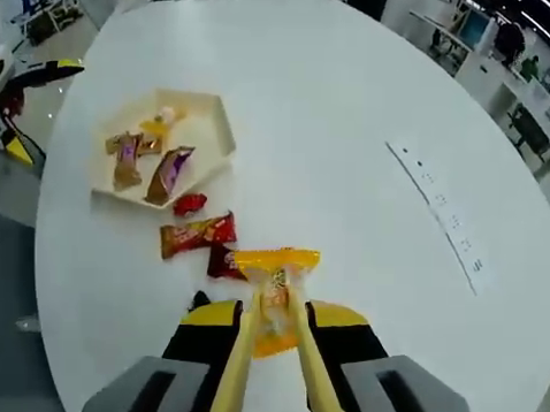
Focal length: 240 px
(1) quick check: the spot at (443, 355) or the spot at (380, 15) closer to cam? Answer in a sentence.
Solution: Of the spot at (443, 355) and the spot at (380, 15), the lower depth value goes to the spot at (443, 355).
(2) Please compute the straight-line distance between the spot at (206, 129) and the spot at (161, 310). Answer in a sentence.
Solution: distance from the spot at (206, 129) to the spot at (161, 310) is roughly 0.246 m
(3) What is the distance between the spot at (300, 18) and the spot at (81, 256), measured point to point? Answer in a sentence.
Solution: The straight-line distance between the spot at (300, 18) and the spot at (81, 256) is 0.886 m.
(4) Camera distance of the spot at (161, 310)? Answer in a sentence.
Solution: The spot at (161, 310) sits 0.215 m from the camera.
